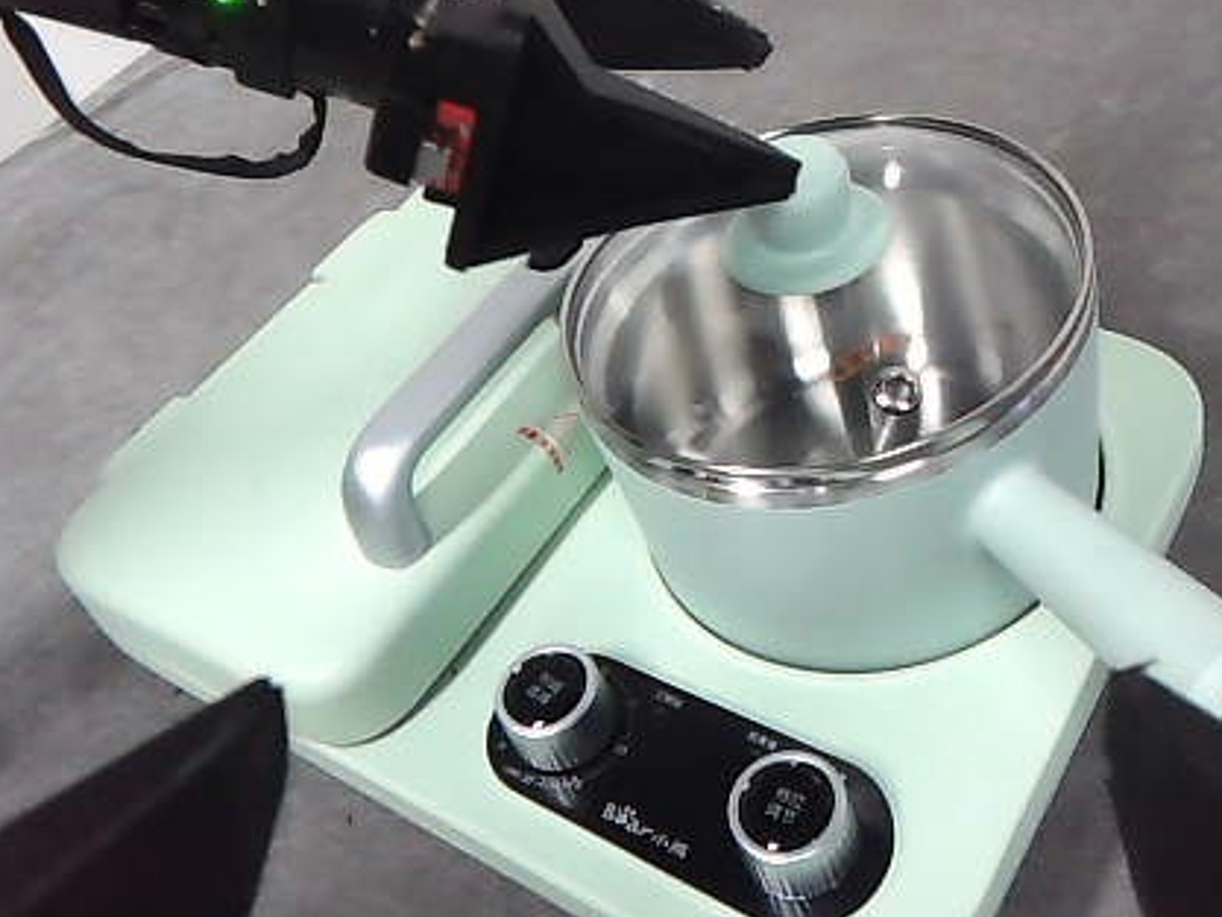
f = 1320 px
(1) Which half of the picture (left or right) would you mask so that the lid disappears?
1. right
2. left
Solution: 1.
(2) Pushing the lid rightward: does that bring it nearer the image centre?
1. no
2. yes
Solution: 1.
